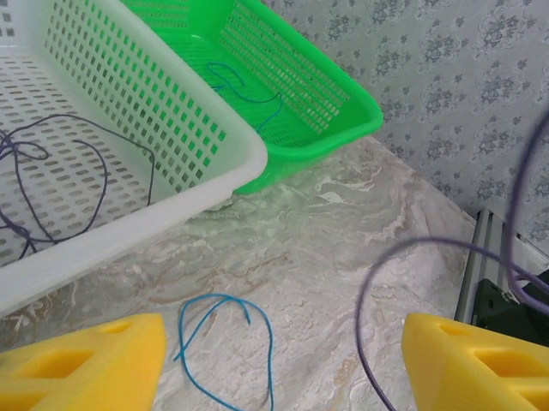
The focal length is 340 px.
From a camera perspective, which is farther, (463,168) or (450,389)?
(463,168)

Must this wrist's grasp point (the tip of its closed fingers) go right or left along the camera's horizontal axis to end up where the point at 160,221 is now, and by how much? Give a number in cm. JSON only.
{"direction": "left", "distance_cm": 6.3}

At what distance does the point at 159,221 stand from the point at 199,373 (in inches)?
4.94

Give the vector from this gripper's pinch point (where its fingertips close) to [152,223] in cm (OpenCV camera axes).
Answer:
(-6.7, -2.6, 8.1)

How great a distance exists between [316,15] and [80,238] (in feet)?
2.093

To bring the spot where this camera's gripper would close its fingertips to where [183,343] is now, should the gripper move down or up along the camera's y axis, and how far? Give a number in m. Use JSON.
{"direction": "down", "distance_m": 0.066}

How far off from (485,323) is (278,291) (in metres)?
0.260

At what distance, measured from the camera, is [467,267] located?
468 millimetres

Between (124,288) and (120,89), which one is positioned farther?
(120,89)

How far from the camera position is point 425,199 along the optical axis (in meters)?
0.541

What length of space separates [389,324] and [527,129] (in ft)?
1.414

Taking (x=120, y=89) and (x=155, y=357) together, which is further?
(x=120, y=89)

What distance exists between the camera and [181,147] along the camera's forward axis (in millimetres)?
295

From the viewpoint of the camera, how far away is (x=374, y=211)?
18.02 inches

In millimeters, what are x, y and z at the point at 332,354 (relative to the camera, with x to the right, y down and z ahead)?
(47, 129, 291)

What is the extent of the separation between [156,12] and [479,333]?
0.556 m

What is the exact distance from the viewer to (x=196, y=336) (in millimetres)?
252

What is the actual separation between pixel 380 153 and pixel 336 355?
1.255ft

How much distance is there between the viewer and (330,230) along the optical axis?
394 millimetres

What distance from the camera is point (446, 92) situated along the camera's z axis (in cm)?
57.9

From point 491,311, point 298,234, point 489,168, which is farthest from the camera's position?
point 489,168

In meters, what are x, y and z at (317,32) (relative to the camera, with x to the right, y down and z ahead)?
(0.076, -0.339, 0.650)

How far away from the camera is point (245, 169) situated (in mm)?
233

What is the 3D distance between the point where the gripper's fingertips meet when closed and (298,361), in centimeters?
20.3

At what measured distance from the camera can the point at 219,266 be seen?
0.980 ft

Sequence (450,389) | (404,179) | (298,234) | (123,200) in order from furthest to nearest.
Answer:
(404,179) → (298,234) → (123,200) → (450,389)

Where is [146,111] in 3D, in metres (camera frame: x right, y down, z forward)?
(-0.121, -0.087, 0.307)
